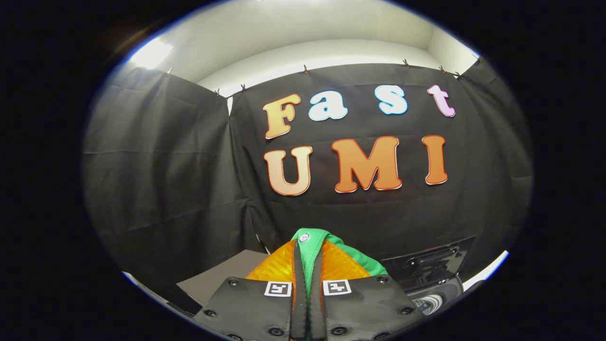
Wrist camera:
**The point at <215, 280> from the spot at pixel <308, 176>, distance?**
792 mm

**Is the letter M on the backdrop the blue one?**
No, the M is orange.

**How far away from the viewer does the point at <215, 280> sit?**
251 mm

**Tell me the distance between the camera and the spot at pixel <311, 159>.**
936 mm

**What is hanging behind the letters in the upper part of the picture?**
A black cloth curtain

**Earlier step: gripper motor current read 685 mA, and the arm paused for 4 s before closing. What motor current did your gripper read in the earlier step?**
The gripper motor current read 685 mA.

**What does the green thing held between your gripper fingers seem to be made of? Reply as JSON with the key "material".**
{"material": "fabric"}

